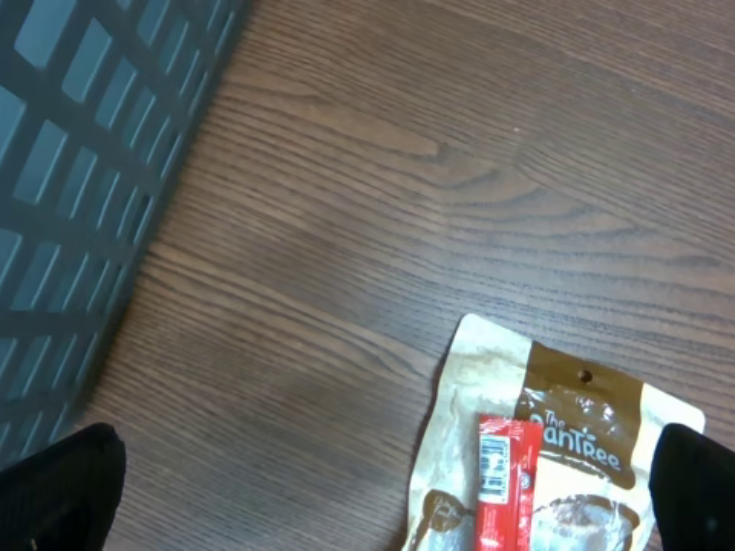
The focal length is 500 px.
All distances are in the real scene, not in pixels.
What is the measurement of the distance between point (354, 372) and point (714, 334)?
219 mm

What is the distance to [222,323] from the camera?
0.968 feet

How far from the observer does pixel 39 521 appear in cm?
7.2

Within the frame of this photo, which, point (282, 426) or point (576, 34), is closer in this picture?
point (282, 426)

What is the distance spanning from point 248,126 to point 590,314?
238mm

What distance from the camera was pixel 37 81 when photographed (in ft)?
0.484

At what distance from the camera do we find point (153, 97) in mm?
219

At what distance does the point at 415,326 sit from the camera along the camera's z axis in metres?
0.294

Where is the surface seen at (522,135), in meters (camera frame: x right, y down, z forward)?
(0.097, -0.088, 0.309)

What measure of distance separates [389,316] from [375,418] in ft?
0.197

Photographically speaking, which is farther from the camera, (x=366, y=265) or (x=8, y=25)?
(x=366, y=265)

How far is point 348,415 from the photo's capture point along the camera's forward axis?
0.947 feet

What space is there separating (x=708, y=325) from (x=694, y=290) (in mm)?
23

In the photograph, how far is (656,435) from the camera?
0.273 meters

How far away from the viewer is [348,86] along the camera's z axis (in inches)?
12.30

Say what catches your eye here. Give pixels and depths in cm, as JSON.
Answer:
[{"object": "basket", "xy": [11, 199], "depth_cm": 15.4}, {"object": "pouch", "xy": [562, 429], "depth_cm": 26.5}]

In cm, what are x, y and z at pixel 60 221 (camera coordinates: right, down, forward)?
(-11.2, -2.0, 18.4)
